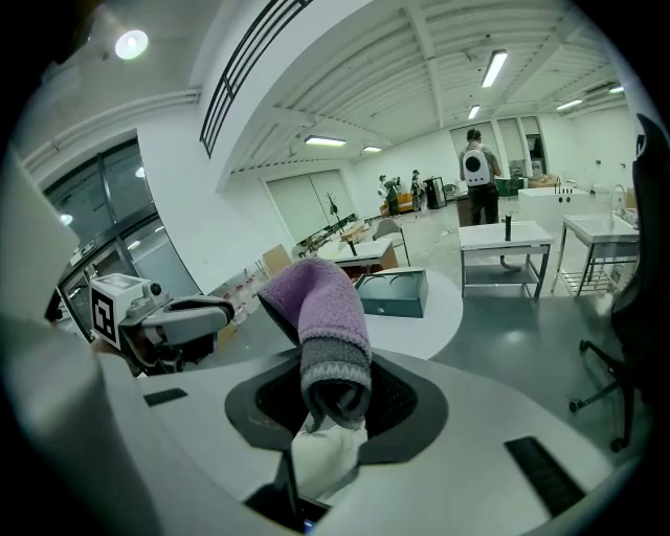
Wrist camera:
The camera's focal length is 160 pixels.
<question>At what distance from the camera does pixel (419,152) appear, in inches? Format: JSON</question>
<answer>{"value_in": 163.5}</answer>
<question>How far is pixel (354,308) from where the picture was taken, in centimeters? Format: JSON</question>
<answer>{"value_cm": 9.0}</answer>
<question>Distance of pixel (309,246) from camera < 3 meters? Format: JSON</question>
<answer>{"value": false}</answer>
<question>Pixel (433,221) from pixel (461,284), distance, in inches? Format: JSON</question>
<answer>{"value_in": 109.7}</answer>
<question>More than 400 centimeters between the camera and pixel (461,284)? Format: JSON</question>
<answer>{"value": false}</answer>
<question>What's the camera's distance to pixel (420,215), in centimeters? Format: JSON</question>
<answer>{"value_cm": 462.4}</answer>
